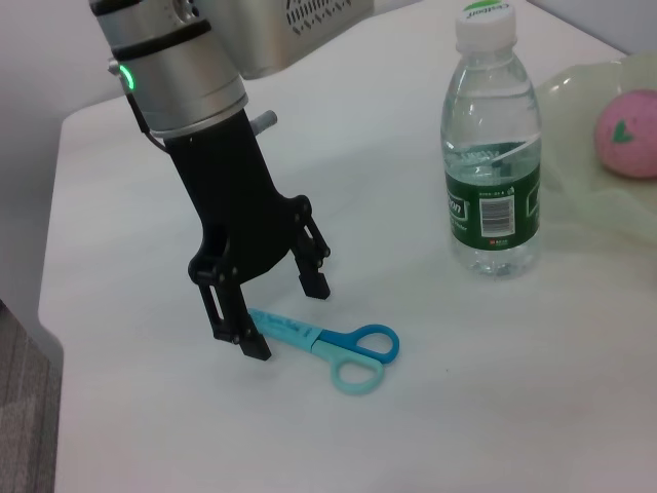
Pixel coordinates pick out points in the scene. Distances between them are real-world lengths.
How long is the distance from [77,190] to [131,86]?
0.374m

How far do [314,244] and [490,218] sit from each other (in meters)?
0.118

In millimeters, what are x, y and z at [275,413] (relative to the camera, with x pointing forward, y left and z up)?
(386, 37, -102)

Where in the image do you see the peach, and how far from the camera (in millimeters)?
(628, 133), 453 millimeters

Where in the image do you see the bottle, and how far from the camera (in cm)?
[494, 155], 36.9 cm

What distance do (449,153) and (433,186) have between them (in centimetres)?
15.0

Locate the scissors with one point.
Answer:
[334,342]

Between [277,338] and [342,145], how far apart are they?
25.4 cm

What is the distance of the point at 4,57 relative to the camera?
30.15 inches

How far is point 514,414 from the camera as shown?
1.157ft

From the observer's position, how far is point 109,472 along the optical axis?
37.7 cm

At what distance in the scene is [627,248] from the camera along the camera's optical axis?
434 mm

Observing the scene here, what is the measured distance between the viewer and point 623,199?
0.427 m

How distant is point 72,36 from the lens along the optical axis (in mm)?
780

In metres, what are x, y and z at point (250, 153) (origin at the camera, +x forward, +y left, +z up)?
(0.348, 0.047, 0.053)

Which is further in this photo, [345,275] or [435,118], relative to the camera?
[435,118]

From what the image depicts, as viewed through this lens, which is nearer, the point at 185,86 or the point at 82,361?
the point at 185,86

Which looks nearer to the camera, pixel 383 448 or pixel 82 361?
pixel 383 448

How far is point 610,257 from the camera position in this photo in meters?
0.430

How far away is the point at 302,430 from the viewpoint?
14.66 inches
